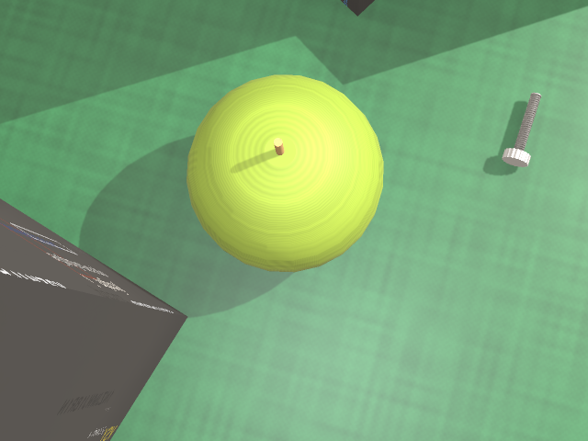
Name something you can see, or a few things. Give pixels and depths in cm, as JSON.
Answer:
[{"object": "bolt", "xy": [517, 151], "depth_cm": 27.6}]

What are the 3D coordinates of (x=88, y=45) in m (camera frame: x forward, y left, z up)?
(0.299, 0.080, 0.068)

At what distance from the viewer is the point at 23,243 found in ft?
0.590

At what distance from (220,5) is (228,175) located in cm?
9.9

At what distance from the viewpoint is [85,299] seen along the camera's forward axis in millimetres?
163

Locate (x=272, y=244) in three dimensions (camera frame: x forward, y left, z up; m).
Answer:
(0.234, 0.007, -0.007)

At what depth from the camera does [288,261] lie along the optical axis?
24.0 cm

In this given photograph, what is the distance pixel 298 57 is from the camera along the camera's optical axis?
0.295 m

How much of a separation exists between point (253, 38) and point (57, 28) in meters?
0.077

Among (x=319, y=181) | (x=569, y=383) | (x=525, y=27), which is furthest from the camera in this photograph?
(x=525, y=27)

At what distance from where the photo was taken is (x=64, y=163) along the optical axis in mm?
291

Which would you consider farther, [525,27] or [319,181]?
[525,27]

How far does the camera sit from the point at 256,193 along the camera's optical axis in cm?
22.7

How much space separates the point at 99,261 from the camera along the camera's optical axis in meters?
0.282

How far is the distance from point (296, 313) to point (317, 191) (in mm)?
67

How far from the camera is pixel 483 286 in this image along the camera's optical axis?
0.910 feet

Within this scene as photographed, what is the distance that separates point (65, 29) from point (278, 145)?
13.1 cm

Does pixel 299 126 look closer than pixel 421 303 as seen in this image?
Yes
